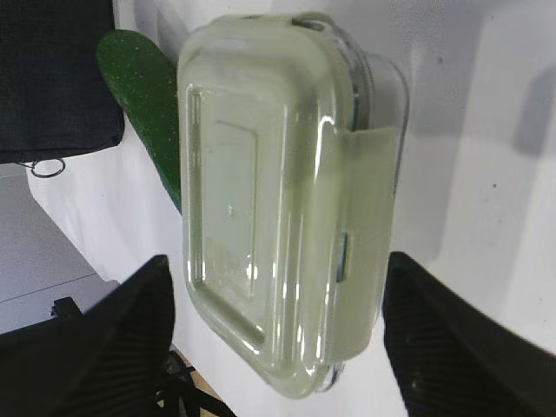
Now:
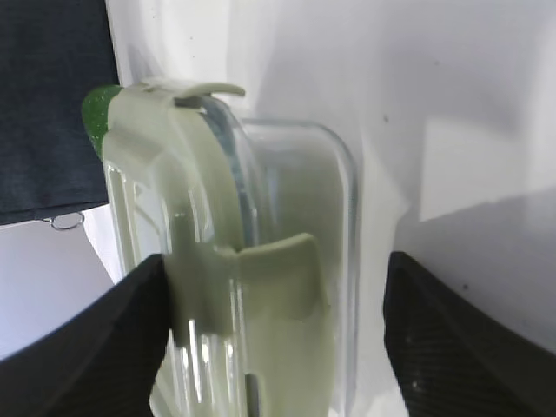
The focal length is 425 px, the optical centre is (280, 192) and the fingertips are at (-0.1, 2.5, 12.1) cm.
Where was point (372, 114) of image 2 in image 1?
[428, 55]
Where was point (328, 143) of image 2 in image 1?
[392, 74]
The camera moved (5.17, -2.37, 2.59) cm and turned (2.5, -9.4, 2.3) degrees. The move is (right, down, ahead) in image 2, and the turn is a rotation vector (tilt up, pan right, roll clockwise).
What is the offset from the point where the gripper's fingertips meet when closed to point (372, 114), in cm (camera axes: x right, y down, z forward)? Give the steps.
In image 1: (428, 55)
Lens distortion: small
Without the rotation = (428, 55) rotated by (-2.5, 9.4, -2.3) degrees = (503, 58)
Disparity in x = 503 − 372 = 131 px
Pixels from centre = 503 − 280 = 223 px
Depth = (focal length × move right − pixels from centre × move ahead) ÷ disparity = (425 × 5.17 − 223 × 2.59) ÷ 131 = (2197.25 − 577.57) ÷ 131 = 1619.68 ÷ 131 = 12.4 cm
Right of the camera = (x − centre x) × depth ÷ focal length = (372 − 280) × 12.4 ÷ 425 = 2.7 cm
Down from the camera = (y − centre y) × depth ÷ focal length = (114 − 192) × 12.4 ÷ 425 = -2.3 cm
From the fingertips = (right, down, depth) − fingertips = (2.7, -2.3, 12.4) − (-0.1, 2.5, 12.1) = (2.8, -4.8, 0.3) cm
Would closing now pinch that exact spot? no
